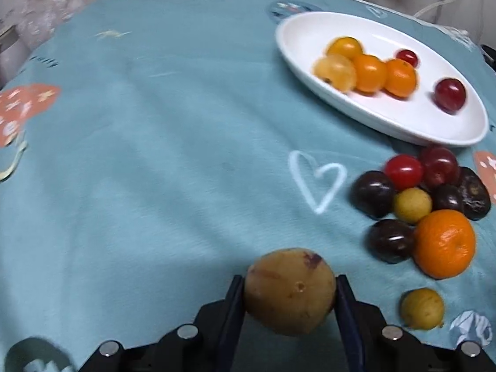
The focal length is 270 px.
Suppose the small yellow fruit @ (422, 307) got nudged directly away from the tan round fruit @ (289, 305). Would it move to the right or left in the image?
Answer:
right
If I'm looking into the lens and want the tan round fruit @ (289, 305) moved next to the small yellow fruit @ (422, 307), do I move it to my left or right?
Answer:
left
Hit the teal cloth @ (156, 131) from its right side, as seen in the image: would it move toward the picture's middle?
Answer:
no
